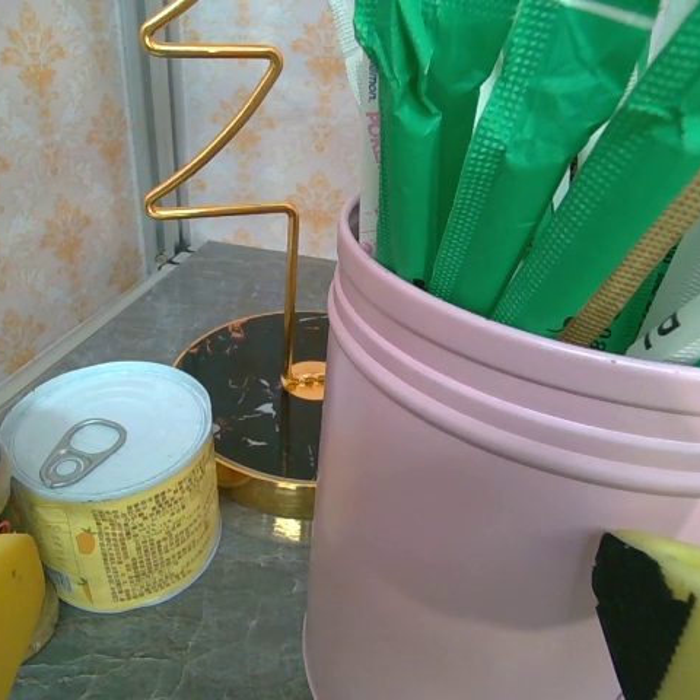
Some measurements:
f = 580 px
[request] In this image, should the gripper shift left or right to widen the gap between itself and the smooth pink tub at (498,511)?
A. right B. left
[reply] B.
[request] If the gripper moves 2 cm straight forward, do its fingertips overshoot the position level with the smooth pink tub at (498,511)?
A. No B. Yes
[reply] B.
